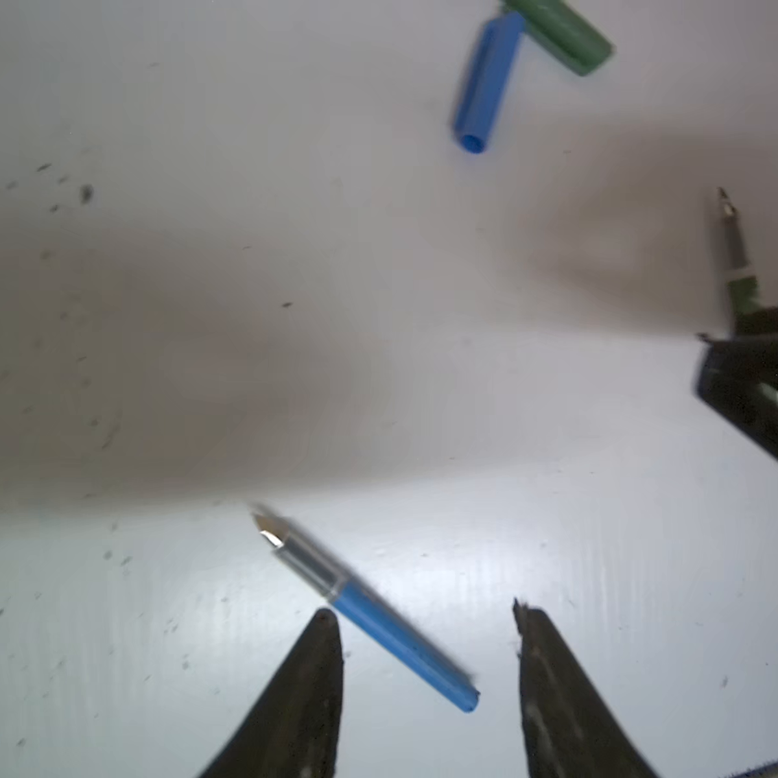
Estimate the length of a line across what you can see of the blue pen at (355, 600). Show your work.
Actual span ≈ 12.7 cm
Edge pixels: (253, 510), (474, 707)
Apparent span = √((474 − 253)² + (707 − 510)²) = 296 px
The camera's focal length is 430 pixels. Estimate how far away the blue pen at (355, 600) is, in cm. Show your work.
Distance = focal length × actual span ÷ apparent span = 430 × 12.7 ÷ 296 = 18.4 cm
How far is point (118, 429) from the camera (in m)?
0.162
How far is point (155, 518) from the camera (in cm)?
16.5
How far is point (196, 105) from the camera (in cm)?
16.8
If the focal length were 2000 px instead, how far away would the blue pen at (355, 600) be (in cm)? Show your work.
Distance = focal length × actual span ÷ apparent span = 2000 × 12.7 ÷ 296 = 85.8 cm
